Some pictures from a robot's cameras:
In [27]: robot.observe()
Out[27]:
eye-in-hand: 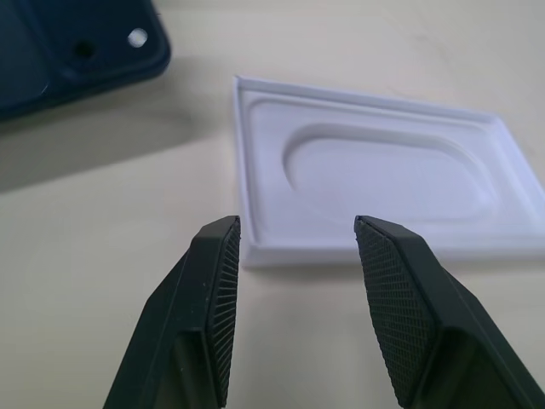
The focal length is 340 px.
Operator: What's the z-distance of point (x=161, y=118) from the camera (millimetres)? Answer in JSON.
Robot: {"result_mm": 155}
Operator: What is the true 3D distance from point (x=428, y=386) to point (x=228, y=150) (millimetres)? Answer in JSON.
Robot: {"result_mm": 118}
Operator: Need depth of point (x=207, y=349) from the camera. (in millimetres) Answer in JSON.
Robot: {"result_mm": 60}
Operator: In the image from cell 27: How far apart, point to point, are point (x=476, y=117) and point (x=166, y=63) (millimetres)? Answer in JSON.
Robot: {"result_mm": 191}
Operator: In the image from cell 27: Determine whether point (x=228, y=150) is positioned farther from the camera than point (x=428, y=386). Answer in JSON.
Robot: {"result": true}
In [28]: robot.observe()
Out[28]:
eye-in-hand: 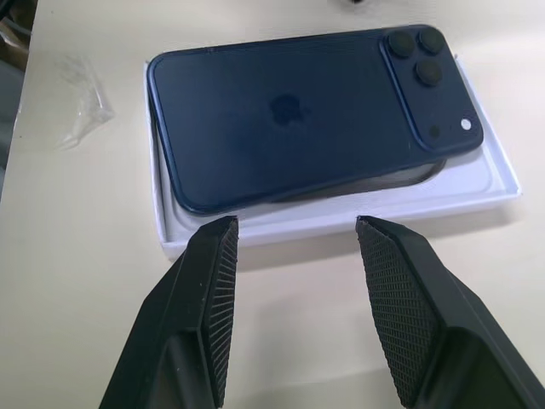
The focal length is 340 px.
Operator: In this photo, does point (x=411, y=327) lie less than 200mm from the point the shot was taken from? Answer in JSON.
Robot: {"result": true}
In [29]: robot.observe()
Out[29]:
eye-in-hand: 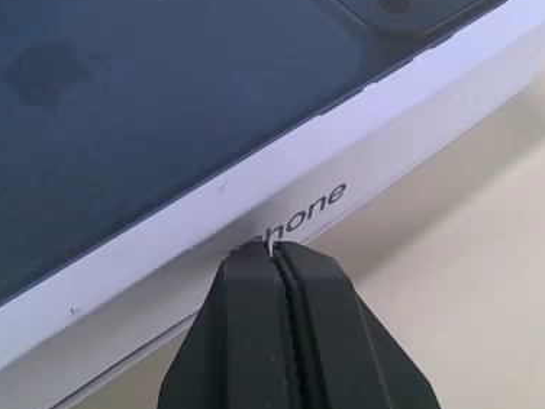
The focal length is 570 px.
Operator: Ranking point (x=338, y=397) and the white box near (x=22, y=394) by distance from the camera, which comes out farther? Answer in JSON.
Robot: {"result": "white box near (x=22, y=394)"}
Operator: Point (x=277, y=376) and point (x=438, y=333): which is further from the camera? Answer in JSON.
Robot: {"result": "point (x=438, y=333)"}
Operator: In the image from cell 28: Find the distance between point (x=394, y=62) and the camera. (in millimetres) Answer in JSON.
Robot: {"result_mm": 169}
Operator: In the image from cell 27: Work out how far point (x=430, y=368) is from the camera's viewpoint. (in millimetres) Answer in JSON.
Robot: {"result_mm": 61}
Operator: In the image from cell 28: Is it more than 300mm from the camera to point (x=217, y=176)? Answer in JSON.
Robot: {"result": false}
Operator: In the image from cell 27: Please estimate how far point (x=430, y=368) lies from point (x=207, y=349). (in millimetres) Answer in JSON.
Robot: {"result_mm": 41}
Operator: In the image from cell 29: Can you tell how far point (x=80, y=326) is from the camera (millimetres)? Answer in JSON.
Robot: {"result_mm": 81}
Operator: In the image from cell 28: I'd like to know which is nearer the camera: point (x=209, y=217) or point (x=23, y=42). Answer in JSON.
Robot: {"result": "point (x=209, y=217)"}
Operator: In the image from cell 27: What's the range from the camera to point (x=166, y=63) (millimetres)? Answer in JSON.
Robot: {"result_mm": 142}
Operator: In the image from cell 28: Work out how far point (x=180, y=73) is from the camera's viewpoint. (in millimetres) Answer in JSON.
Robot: {"result_mm": 152}
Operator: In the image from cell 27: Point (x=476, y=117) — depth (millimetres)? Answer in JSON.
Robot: {"result_mm": 213}
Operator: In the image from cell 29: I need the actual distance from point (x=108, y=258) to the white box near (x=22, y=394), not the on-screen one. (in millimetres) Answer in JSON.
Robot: {"result_mm": 25}
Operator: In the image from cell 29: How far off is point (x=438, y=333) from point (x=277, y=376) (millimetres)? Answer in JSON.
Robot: {"result_mm": 81}
